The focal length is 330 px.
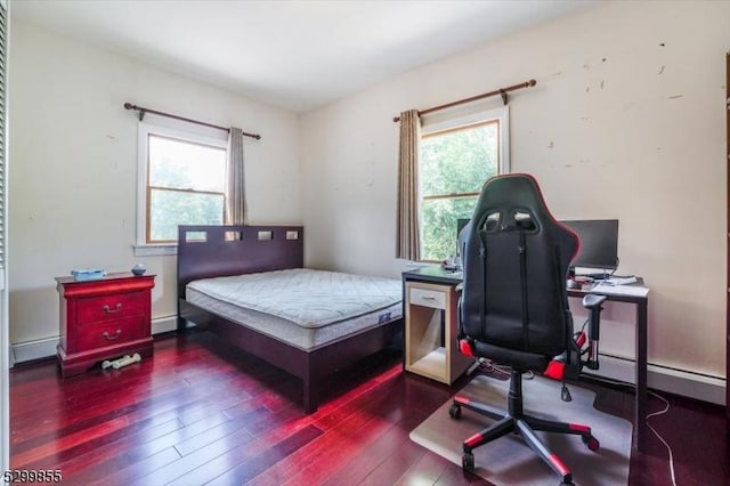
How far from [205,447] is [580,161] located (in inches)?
112

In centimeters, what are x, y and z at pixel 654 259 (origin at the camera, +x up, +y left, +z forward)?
(-10, -183, 208)

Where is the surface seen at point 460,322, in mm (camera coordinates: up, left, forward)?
(-382, -459, 1585)

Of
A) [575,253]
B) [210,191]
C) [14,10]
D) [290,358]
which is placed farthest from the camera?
[210,191]

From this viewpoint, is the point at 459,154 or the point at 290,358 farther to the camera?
the point at 459,154

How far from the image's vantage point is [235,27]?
2.55 metres

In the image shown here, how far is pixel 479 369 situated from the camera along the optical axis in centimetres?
245

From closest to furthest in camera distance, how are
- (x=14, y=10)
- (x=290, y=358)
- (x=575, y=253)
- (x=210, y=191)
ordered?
(x=575, y=253) < (x=290, y=358) < (x=14, y=10) < (x=210, y=191)

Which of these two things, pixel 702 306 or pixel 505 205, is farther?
pixel 702 306

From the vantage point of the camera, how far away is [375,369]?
246cm

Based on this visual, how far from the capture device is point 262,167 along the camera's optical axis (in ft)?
13.2

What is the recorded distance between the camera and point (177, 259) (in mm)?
3258

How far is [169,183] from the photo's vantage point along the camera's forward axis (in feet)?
10.8

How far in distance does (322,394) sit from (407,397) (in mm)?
534

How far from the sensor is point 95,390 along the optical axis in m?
2.10

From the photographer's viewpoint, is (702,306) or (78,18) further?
(78,18)

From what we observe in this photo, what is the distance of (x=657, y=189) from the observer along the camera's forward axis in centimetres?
207

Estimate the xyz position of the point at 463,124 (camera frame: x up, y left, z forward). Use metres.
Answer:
(1.04, -0.87, 2.89)

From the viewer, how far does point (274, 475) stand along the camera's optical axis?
1.38m

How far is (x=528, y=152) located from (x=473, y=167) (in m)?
0.46

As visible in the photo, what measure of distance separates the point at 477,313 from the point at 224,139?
3323 mm

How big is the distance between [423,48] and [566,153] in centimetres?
148

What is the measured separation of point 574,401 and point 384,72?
3.13 m
